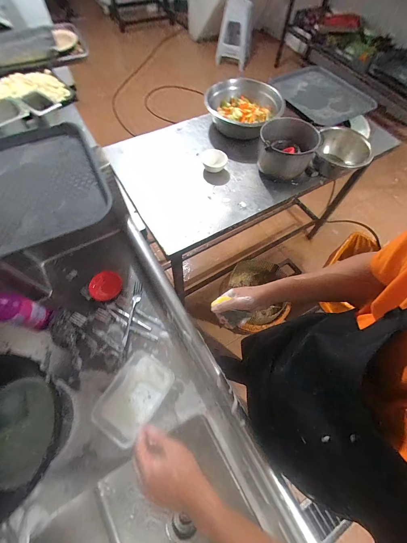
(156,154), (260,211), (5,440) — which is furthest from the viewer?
(156,154)

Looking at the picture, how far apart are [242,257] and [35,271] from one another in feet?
3.891

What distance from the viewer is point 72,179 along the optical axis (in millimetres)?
505

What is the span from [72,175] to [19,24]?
64.99 inches

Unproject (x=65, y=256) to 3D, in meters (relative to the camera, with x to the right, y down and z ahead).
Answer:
(-0.425, -0.047, 0.727)

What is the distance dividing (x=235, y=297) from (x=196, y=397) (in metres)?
0.266

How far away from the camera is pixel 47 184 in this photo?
49.6 centimetres

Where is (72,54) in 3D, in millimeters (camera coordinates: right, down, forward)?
(-697, -1151, 1255)

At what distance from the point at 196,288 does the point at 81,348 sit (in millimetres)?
929

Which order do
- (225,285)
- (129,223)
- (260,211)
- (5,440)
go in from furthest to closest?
(225,285) → (260,211) → (129,223) → (5,440)

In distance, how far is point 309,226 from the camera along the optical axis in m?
1.608

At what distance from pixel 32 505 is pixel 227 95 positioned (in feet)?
4.878

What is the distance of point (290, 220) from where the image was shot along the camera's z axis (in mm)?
1725

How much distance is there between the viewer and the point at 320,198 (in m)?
1.557

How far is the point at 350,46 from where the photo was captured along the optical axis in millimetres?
1747

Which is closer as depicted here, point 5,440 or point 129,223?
point 5,440

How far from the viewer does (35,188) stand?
485 millimetres

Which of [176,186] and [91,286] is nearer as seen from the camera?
[91,286]

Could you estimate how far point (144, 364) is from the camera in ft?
1.946

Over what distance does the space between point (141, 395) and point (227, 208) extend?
0.653 meters

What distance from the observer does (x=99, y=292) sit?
64.8 cm

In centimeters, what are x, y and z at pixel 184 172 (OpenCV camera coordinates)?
(-8.5, -44.5, 106.6)

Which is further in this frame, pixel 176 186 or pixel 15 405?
pixel 176 186
